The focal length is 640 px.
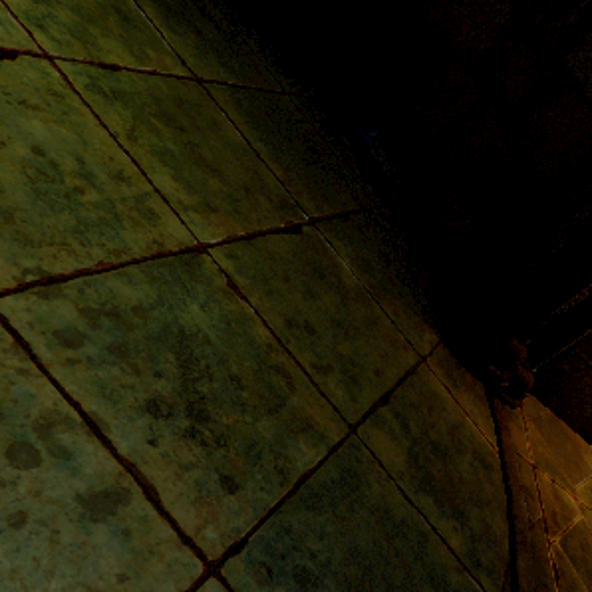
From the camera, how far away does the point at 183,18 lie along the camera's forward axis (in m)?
4.78

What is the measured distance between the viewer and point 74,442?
6.82 ft

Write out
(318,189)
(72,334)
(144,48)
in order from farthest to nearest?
(318,189) → (144,48) → (72,334)

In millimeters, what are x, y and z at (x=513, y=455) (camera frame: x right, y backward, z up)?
(1430, -3907, -1057)

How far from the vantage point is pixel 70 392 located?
219cm

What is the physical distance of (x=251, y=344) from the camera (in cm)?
294

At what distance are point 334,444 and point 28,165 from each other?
165cm

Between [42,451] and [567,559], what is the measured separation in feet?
10.6

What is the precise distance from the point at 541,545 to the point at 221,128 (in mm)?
3218

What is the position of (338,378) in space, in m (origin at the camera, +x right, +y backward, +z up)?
(0.23, -3.22, -0.43)

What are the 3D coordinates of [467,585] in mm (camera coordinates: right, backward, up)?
(812, -2803, -1379)

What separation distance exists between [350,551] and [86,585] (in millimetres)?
1060

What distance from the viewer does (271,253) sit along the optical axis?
3563 mm

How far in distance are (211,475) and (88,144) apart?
1.64 metres

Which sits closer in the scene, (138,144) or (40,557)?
(40,557)

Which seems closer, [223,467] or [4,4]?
[223,467]

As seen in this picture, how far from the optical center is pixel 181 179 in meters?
3.45

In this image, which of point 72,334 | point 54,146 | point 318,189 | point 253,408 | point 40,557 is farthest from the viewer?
point 318,189

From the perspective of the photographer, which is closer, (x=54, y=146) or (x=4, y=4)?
(x=54, y=146)

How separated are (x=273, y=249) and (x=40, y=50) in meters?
1.36

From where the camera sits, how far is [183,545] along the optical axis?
6.75ft

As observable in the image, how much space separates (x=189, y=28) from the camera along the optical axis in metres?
4.74

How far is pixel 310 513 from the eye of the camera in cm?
248
